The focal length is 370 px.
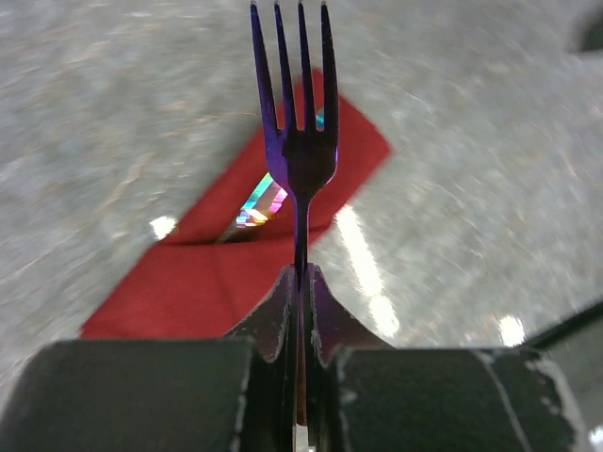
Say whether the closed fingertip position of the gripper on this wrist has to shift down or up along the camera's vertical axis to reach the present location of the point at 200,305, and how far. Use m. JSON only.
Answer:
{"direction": "down", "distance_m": 0.037}

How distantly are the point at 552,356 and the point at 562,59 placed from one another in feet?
0.941

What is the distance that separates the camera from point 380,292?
0.321 meters

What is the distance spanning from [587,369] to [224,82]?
44.9cm

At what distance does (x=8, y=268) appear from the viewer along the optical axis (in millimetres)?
259

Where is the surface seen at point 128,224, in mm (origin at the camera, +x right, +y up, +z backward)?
(-132, 2, -272)

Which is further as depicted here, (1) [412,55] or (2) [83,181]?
(1) [412,55]

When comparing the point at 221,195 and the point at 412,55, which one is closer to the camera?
the point at 221,195

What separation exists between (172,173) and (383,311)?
208mm

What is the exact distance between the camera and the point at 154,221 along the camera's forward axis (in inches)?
10.85

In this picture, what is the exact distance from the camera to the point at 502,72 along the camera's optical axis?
321mm

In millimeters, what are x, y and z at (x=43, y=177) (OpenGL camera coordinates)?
(-185, 35, -257)

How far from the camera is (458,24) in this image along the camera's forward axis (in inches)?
12.10

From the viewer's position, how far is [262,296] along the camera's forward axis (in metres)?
0.279

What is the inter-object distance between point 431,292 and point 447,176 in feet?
0.341

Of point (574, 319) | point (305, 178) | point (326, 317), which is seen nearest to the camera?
point (326, 317)

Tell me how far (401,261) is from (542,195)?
0.502ft

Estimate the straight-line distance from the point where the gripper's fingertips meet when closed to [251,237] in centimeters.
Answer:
13.4

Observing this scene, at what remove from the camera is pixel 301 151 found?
0.136 metres

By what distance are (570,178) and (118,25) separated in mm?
407

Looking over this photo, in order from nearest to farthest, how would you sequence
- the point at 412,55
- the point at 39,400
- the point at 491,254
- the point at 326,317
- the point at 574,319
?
the point at 39,400 < the point at 326,317 < the point at 412,55 < the point at 491,254 < the point at 574,319

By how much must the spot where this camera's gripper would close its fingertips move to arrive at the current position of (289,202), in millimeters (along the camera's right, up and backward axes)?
(-11, 37, -131)

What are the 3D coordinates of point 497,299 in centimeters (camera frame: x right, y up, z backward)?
(18.0, -6.9, -34.8)

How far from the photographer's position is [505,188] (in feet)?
1.100

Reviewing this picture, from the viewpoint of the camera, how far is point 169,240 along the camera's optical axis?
0.258 meters

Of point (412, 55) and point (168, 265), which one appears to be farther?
point (412, 55)

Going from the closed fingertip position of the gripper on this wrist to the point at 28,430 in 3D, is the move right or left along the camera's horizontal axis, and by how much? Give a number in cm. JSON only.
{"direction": "left", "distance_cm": 2.0}
